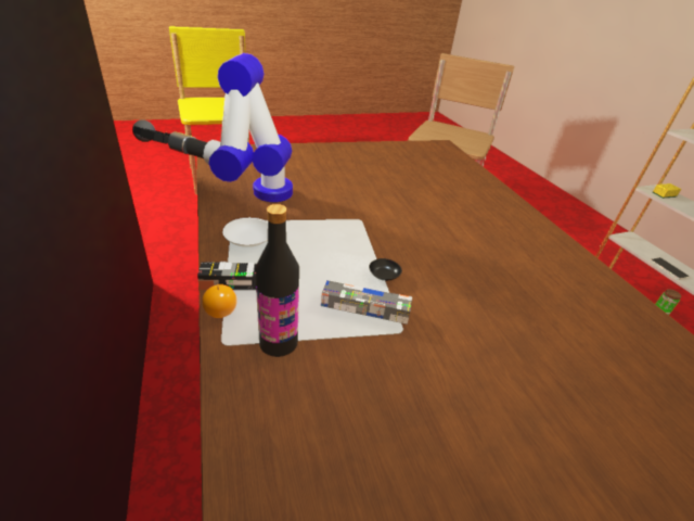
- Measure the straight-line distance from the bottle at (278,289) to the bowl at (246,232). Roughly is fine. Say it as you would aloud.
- Four hundred sixty-five millimetres.
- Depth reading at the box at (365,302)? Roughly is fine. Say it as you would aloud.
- Eight hundred eighty millimetres.
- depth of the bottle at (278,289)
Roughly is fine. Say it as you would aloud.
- Six hundred ninety millimetres.
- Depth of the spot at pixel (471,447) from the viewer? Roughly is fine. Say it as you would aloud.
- Six hundred seventy-nine millimetres.
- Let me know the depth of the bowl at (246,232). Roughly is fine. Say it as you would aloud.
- One thousand one hundred twelve millimetres.
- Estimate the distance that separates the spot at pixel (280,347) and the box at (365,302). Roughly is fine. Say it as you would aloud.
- Two hundred eight millimetres.
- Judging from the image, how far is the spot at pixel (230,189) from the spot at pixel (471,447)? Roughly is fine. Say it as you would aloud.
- One thousand two millimetres.
